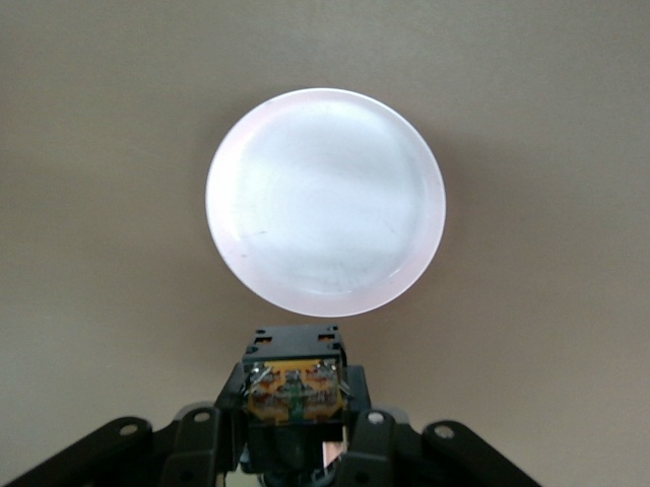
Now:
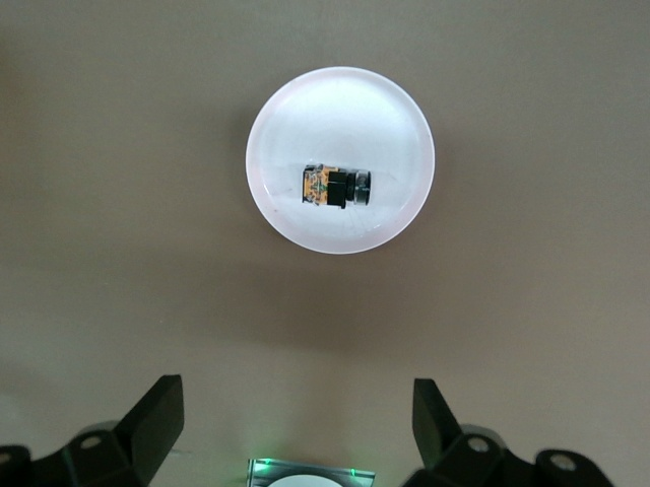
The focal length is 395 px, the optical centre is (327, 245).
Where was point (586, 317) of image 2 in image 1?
[625, 419]
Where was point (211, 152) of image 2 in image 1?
[170, 179]
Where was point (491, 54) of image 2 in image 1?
[530, 85]
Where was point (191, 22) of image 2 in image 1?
[150, 20]
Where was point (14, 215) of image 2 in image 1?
out of view
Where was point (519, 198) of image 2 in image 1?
[551, 268]
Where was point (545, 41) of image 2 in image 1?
[605, 73]
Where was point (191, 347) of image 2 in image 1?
[142, 398]
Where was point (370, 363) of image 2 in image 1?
hidden
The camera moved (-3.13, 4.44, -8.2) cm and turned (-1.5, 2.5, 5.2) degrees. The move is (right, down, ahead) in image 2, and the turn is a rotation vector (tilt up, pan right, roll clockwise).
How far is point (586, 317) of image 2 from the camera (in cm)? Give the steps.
Match in image 1: (625, 419)
Lens distortion: small
Without the rotation = (625, 419) rotated by (1.5, -2.5, -5.2) degrees = (609, 376)
Parallax in y = 376 − 317 = 59 px
Pixels from centre = 376 − 245 = 131 px
Depth = (focal length × move down − pixels from centre × move ahead) ÷ parallax = (395 × 4.44 − 131 × (-8.2)) ÷ 59 = (1753.8 − (-1074.2)) ÷ 59 = 2828 ÷ 59 = 47.9 cm
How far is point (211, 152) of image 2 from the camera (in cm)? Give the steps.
Match in image 1: (170, 179)
Lens distortion: small
Without the rotation = (170, 179) rotated by (1.5, -2.5, -5.2) degrees = (143, 183)
Parallax in x = 143 − 211 = -68 px
Pixels from centre = 143 − 327 = -184 px
Depth = (focal length × move right − pixels from centre × move ahead) ÷ parallax = (395 × (-3.13) − (-184) × (-8.2)) ÷ (-68) = (-1236.35 − 1508.8) ÷ (-68) = -2745.15 ÷ (-68) = 40.4 cm
